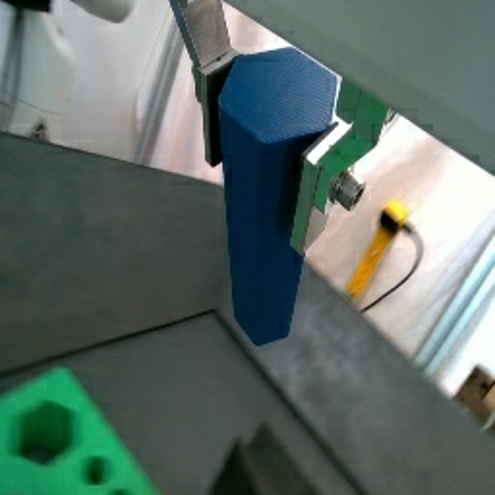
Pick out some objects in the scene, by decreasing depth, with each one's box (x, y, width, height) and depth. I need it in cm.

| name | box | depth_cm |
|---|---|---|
| yellow tool | [346, 201, 62, 101] | 60.5 |
| green block with holes | [0, 369, 160, 126] | 30.2 |

